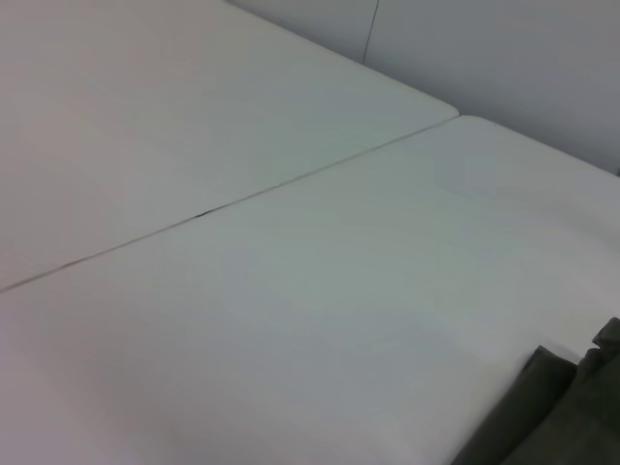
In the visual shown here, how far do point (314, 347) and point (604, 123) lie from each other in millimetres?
571

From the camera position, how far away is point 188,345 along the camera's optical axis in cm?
33.5

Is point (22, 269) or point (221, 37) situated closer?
point (22, 269)

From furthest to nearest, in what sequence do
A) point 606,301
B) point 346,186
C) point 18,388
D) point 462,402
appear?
point 346,186 > point 606,301 > point 462,402 > point 18,388

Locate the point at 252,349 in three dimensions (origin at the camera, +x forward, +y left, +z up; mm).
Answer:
(342, 30, -65)

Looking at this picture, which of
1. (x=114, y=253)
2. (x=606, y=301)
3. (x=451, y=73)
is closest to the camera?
(x=114, y=253)

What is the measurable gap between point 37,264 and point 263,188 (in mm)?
197

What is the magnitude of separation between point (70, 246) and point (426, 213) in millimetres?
297

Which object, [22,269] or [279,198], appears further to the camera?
[279,198]

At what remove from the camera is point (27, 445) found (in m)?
0.266

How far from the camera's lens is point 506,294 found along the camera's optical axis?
442mm

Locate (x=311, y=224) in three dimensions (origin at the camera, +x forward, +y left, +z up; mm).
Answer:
(471, -6, 10)

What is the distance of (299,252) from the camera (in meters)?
0.435

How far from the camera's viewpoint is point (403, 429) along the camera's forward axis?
1.030 ft

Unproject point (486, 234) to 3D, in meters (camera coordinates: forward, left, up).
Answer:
(0.512, -0.158, 0.002)

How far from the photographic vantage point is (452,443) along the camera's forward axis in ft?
1.025

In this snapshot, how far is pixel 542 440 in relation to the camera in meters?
0.325

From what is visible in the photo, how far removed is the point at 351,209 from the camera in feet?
1.652

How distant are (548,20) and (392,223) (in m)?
0.415

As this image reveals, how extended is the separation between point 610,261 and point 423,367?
0.849ft

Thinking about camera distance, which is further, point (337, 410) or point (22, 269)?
point (22, 269)

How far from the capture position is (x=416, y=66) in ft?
2.817

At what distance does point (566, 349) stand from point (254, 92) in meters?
0.445
